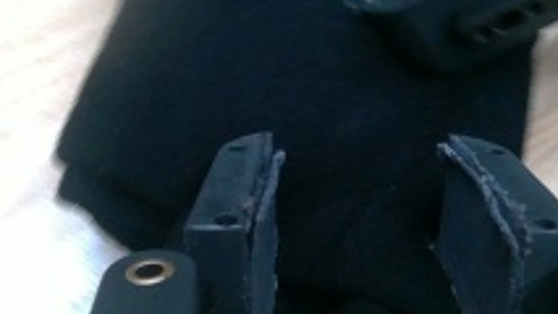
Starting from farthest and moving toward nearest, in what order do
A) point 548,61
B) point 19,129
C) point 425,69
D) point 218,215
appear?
point 548,61, point 19,129, point 425,69, point 218,215

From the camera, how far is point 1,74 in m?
0.148

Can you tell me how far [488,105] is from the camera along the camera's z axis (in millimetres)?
120

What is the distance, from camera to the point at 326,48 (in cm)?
12.4

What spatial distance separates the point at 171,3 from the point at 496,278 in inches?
3.47

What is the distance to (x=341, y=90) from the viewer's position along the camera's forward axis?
116mm

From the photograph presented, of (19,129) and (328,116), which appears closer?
(328,116)

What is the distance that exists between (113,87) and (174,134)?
1.7cm

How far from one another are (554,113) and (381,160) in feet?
0.251

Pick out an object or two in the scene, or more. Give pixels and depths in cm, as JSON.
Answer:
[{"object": "cloth", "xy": [273, 98], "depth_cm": 10.2}]

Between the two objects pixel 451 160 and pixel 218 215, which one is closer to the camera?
pixel 218 215

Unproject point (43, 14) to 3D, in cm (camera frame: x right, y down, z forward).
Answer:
(-6.5, -4.0, 16.0)

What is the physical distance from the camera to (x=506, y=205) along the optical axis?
0.247ft

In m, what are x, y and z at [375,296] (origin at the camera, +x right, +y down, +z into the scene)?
(0.016, 0.023, 0.092)

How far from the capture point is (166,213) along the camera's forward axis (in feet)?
0.325

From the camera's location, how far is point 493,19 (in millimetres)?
99

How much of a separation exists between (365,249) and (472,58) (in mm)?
44

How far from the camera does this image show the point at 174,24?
12.4cm
